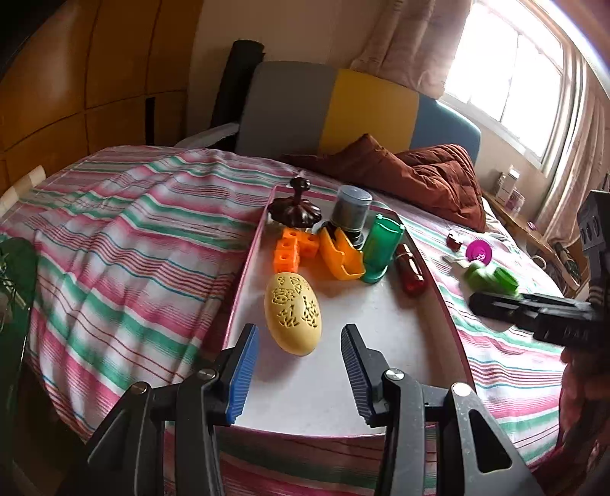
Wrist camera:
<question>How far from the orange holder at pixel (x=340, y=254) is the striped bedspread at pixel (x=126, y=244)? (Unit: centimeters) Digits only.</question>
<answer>24.4</answer>
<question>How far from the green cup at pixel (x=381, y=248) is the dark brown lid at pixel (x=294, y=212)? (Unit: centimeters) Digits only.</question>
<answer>10.0</answer>
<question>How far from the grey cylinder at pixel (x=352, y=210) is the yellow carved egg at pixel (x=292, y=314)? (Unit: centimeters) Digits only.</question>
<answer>15.2</answer>
